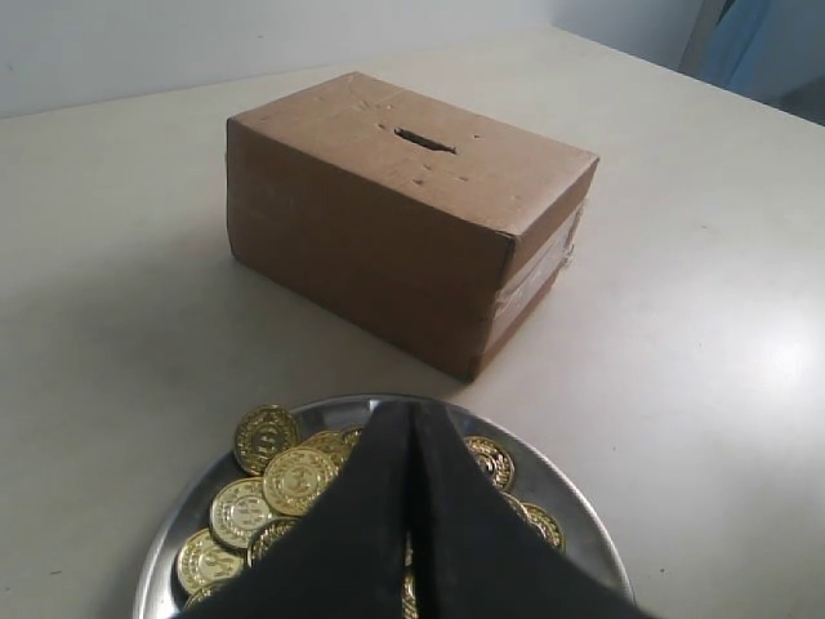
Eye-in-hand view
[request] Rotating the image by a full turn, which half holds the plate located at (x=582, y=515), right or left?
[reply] Right.
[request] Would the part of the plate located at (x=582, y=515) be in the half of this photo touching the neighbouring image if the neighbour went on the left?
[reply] No.
